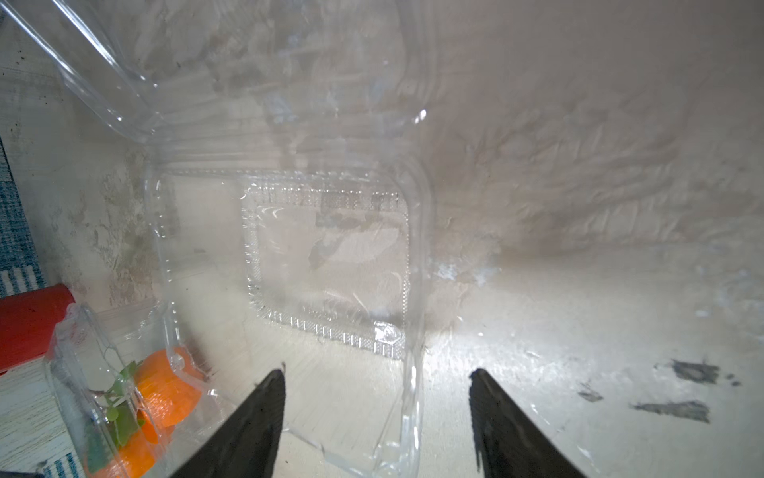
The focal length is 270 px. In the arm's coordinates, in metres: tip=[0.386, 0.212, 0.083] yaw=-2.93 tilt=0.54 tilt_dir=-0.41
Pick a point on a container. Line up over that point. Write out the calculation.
Container: at (269, 98)
Spot straight below the gripper: (430, 314)
Error right in the picture ≈ -0.112 m
Error up in the picture ≈ 0.120 m
Picture right, in the arm's axes = (cos(yaw), sin(yaw)) = (cos(-2.93), sin(-2.93)) = (-0.978, -0.210)
Picture up, in the arm's axes = (-sin(yaw), cos(yaw)) = (0.210, -0.978)
Move = error right * picture right + error up * picture up = -0.112 * (-0.978, -0.210) + 0.120 * (0.210, -0.978) = (0.135, -0.094) m
Target = tip + move = (0.386, 0.212) + (0.135, -0.094) = (0.521, 0.118) m
Distance to move = sqrt(0.135^2 + (-0.094)^2) = 0.165 m
Lined up already (within 0.02 m)? 0.165 >= 0.02, so no
